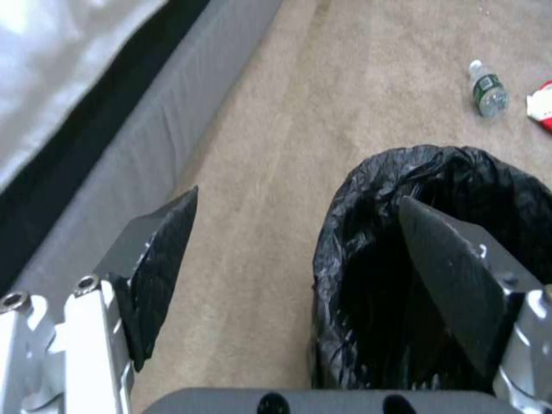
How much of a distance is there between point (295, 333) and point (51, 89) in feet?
1.328

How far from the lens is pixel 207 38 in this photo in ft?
1.876

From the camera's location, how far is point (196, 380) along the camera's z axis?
433mm

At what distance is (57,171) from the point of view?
0.314m

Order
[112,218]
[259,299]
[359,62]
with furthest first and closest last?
[359,62] → [259,299] → [112,218]

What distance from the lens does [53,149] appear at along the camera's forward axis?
30.3cm

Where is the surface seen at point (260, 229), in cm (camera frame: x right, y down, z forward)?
(-3.0, 3.5, 56.0)

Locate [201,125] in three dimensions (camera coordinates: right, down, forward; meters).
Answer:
(-0.163, -0.133, 0.621)

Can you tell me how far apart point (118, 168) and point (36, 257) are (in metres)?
0.132

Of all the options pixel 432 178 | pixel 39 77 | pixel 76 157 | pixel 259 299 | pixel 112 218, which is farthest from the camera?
pixel 259 299

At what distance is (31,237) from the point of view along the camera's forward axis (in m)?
0.301

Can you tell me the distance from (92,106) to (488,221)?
46.3 cm

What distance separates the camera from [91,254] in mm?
387

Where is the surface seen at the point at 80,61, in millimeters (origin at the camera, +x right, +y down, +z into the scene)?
(-194, -108, 278)

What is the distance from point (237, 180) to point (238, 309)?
21.7 centimetres

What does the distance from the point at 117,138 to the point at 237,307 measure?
0.899 feet

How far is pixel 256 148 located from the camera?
656mm

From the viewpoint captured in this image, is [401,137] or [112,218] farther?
[401,137]

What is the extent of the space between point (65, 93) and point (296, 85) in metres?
0.581

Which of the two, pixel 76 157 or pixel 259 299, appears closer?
pixel 76 157

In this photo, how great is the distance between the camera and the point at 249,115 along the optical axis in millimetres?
702

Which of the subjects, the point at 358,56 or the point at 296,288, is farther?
the point at 358,56

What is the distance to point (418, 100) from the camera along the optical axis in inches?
30.13
